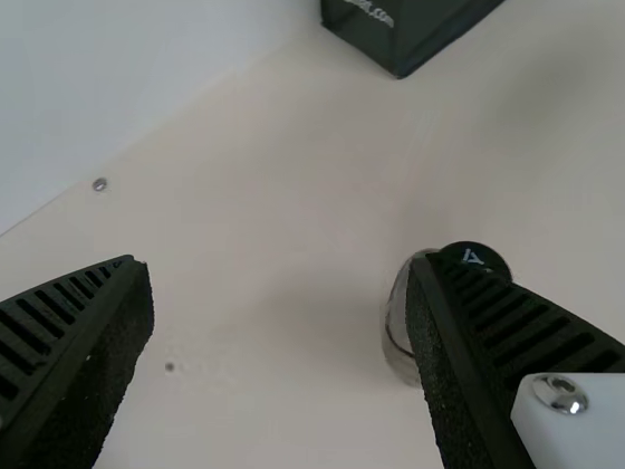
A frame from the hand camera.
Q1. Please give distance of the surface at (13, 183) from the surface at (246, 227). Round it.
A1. ~22 centimetres

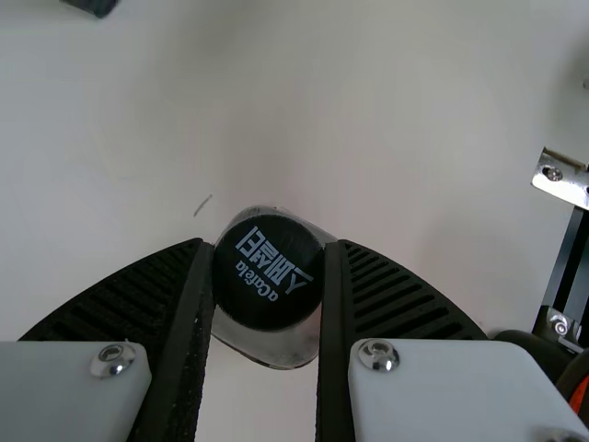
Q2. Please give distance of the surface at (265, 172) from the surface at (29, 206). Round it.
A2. ~20 centimetres

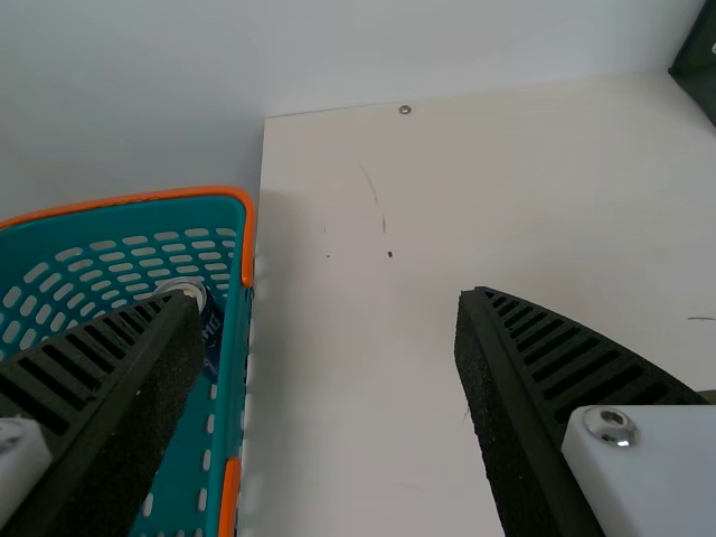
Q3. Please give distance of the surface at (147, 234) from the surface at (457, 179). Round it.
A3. ~33 centimetres

